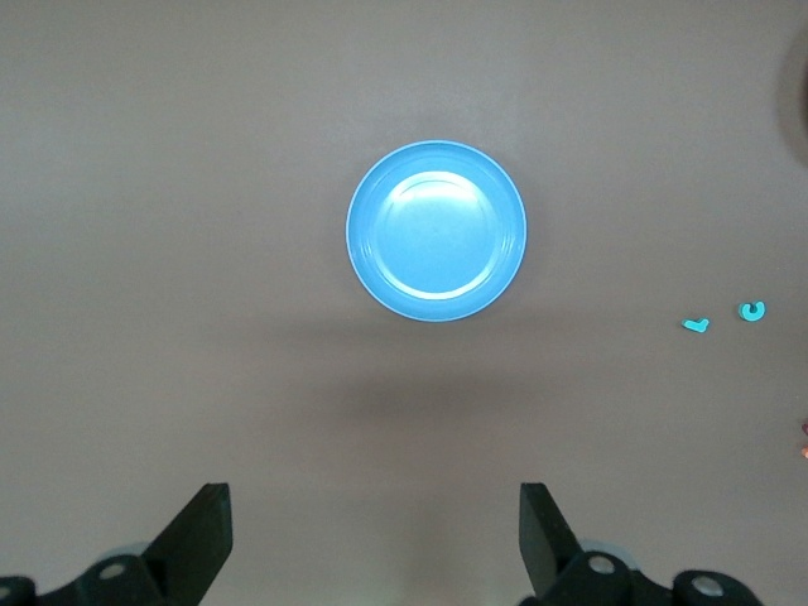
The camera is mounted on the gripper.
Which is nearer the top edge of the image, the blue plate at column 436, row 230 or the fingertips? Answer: The blue plate at column 436, row 230 is closer to the top edge than the fingertips.
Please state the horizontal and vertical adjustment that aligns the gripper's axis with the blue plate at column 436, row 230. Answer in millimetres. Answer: Shift 41 millimetres right and 116 millimetres up.
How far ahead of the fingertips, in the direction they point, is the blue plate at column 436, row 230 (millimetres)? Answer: Roughly 401 millimetres.
